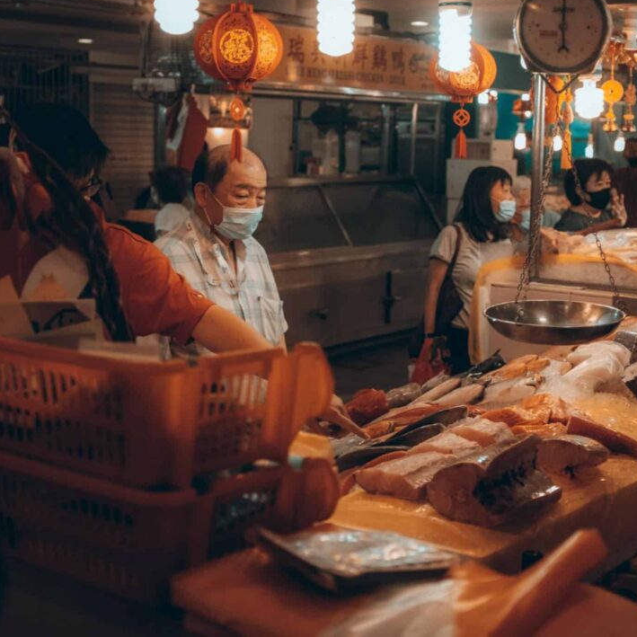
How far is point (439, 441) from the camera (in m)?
3.230
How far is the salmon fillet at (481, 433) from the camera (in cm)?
337.9
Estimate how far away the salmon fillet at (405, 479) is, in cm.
304.1
